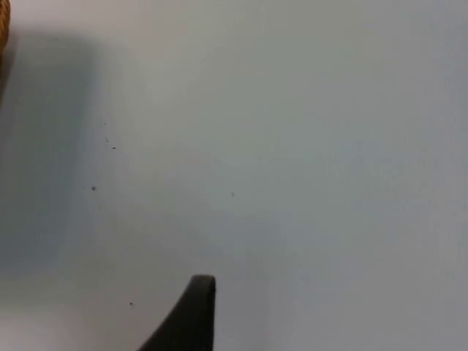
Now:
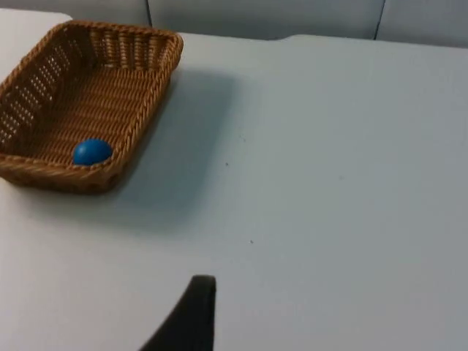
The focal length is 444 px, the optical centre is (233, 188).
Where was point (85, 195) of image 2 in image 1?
out of view
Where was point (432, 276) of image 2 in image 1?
[324, 337]
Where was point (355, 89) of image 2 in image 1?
[240, 76]
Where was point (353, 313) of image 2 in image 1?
out of view
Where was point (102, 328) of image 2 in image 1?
out of view
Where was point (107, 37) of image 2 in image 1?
out of view
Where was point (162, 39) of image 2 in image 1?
out of view
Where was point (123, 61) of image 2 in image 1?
out of view
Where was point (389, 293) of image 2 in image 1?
out of view
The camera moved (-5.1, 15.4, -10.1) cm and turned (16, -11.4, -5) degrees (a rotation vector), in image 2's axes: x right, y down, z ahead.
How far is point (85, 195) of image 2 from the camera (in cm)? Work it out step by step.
Match in image 1: out of view, so can't triangulate
Depth by eye ≈ 48.9 cm
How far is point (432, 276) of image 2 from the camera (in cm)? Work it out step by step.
Match in image 1: (324, 337)
Lens distortion: small
Without the rotation = (324, 337) rotated by (-16, 11.4, 5) degrees = (422, 525)
Parallax in y = 525 - 276 = 249 px
Pixels from centre = 525 - 188 = 337 px
Depth = (focal length · move down - pixels from centre · move ahead) / parallax = (444 · 15.4 - 337 · (-10.1)) / 249 = (6837.6 - (-3403.7)) / 249 = 10241.3 / 249 = 41.1 cm
